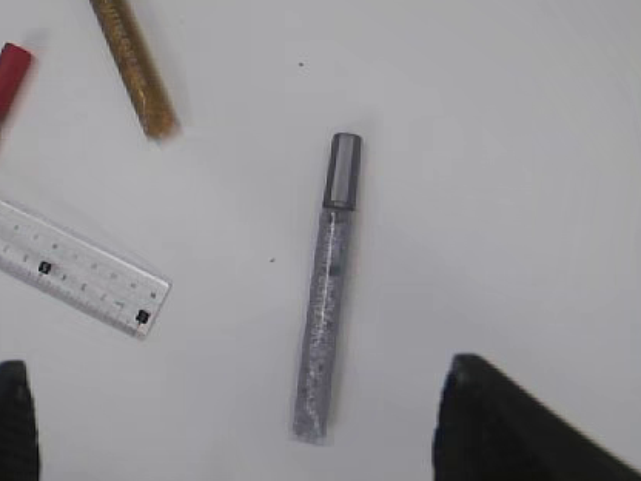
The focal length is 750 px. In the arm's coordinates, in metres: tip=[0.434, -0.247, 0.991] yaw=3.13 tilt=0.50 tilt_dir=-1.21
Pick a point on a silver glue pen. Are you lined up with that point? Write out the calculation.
Silver glue pen: pixel (325, 289)
Spot straight below the gripper: (315, 297)
Error right in the picture ≈ 0.005 m
Error up in the picture ≈ 0.003 m
Picture right, in the arm's axes = (cos(yaw), sin(yaw)) = (cos(3.13), sin(3.13)) = (-1.000, 0.012)
Picture up, in the arm's axes = (-sin(yaw), cos(yaw)) = (-0.012, -1.000)
Move = error right × picture right + error up × picture up = 0.005 × (-1.000, 0.012) + 0.003 × (-0.012, -1.000) = (-0.005, -0.003) m
New position = tip + move = (0.434, -0.247) + (-0.005, -0.003) = (0.429, -0.250) m
Length of the move = √((-0.005)² + (-0.003)²) = 0.006 m
Lined up (within 0.02 m)? 0.006 < 0.02, so yes
